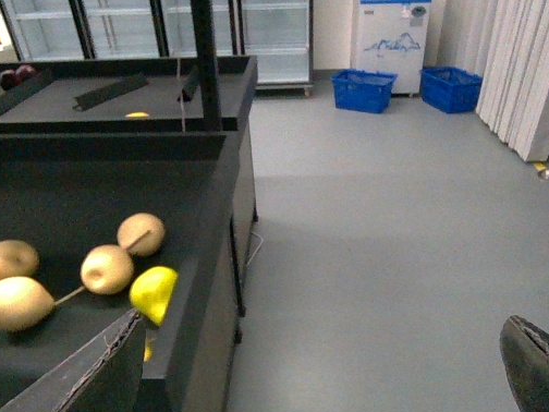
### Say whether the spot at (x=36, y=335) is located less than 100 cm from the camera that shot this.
Yes.

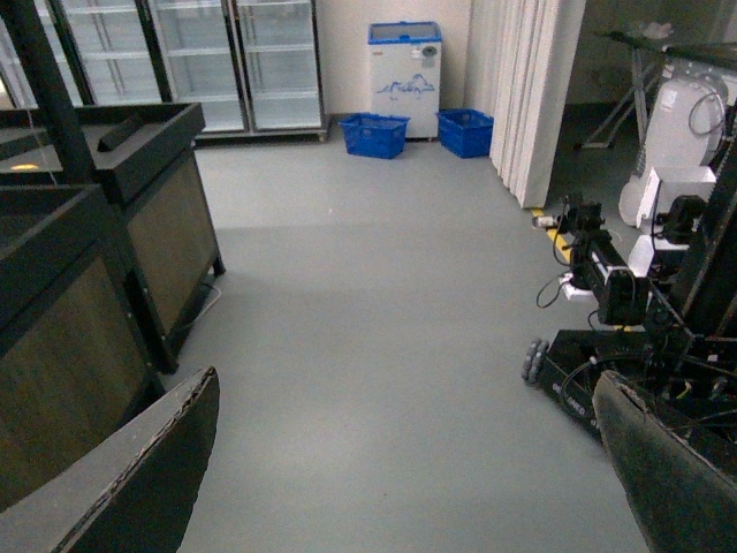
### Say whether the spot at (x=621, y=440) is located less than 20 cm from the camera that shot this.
Yes.

